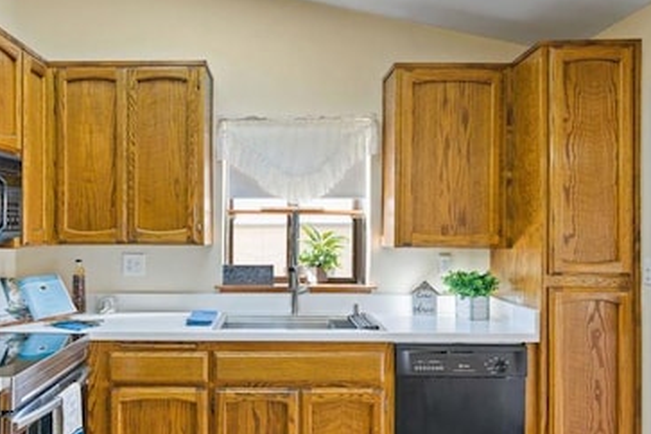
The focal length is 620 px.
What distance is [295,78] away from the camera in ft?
11.4

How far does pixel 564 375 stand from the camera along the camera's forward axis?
2.80 metres

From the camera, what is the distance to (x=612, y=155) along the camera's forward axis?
111 inches

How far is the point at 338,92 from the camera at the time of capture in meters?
3.48

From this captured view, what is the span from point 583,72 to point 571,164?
41 cm

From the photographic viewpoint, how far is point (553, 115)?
9.25 feet

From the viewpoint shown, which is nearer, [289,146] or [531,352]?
[531,352]

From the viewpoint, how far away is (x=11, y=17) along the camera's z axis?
3244 mm

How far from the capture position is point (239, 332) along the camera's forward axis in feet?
9.03

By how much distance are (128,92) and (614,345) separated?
99.9 inches

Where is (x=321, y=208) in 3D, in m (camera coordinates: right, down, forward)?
(-0.03, -0.04, 3.51)

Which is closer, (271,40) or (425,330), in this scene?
(425,330)

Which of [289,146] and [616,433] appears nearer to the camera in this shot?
[616,433]

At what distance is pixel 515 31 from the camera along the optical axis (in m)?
3.33

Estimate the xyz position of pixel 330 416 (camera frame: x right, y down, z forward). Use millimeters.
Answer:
(18, 898, 2762)

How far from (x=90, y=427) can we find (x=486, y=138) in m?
2.32

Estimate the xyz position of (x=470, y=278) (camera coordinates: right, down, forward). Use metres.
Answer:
(0.73, 0.32, 3.22)

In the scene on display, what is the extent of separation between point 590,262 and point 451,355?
73cm

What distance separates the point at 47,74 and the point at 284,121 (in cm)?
124

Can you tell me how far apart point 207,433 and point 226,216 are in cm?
124

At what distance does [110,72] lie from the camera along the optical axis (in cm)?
301
